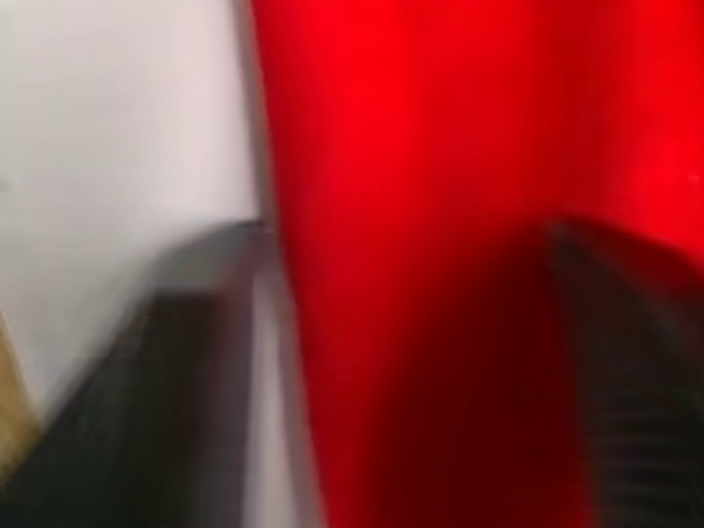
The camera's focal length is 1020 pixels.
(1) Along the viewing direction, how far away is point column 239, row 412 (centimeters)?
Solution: around 8.4 centimeters
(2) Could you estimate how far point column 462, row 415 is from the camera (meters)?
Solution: around 0.097 meters
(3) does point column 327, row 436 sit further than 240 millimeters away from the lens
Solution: nope
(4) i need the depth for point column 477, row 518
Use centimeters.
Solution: around 9.7 centimeters
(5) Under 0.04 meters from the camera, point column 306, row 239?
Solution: nope
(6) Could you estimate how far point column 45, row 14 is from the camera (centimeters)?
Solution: around 9.3 centimeters
